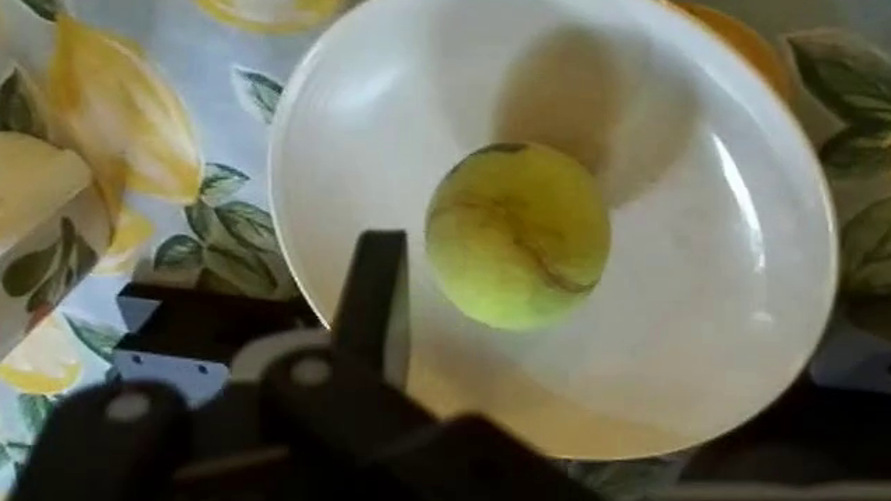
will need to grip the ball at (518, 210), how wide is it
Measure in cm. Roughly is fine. Around 6 cm across.
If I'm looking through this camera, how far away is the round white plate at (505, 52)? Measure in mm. It's roughly 371 mm from the lens.
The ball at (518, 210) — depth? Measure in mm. Looks like 340 mm.
